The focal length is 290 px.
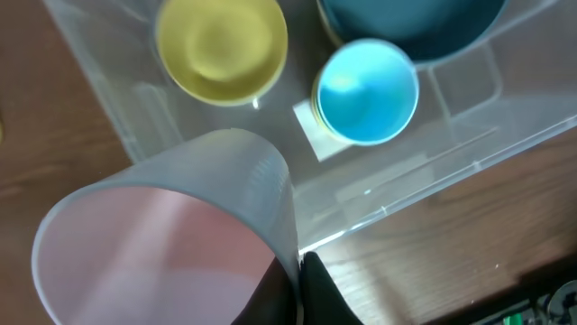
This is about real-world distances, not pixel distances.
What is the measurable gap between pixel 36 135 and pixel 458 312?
1.881 ft

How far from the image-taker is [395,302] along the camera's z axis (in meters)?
0.383

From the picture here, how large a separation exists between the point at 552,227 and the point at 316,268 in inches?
17.86

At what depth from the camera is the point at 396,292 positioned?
381 millimetres

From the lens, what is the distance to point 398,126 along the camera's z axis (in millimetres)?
227

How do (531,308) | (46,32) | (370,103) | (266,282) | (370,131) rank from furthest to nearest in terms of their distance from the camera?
(531,308) > (46,32) > (370,103) > (370,131) > (266,282)

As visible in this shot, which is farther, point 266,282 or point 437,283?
point 437,283

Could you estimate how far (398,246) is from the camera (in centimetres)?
37.3

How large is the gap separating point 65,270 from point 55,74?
33.7 cm

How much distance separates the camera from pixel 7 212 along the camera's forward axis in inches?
13.70

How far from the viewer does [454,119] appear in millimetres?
355

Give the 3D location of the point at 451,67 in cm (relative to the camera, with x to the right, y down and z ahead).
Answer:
(19.2, -11.4, 34.7)

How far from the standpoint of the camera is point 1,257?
35.4 cm

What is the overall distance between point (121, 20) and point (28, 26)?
0.102 m

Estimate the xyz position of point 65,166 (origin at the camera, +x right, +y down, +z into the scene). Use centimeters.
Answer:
(-26.8, 0.4, 34.5)

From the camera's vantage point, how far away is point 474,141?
0.360 metres

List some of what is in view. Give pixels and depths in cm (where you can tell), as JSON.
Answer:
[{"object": "pink cup", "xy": [162, 244]}, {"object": "yellow bowl", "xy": [221, 45], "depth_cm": 31.6}]

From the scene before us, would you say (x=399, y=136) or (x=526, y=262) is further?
(x=526, y=262)
